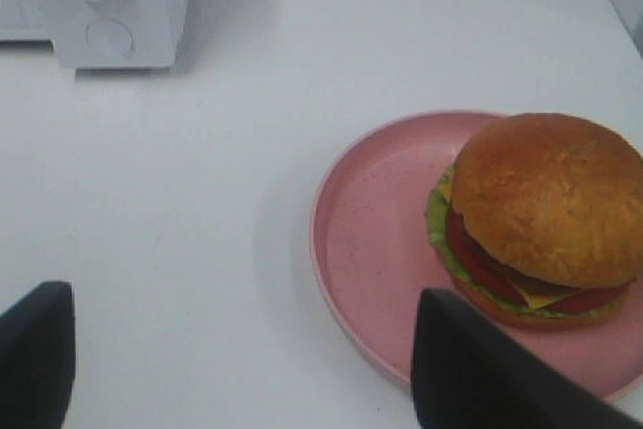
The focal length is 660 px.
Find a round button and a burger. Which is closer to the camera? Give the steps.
Round button: pixel (108, 37), depth ≈ 49.6 cm
Burger: pixel (545, 222), depth ≈ 32.1 cm
Compare the depths: 32.1 < 49.6
Closer to the camera: burger
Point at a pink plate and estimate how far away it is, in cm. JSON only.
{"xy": [376, 262], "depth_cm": 40.4}
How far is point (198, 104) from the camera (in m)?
0.509
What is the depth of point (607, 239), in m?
0.317
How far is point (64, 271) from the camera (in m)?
0.417
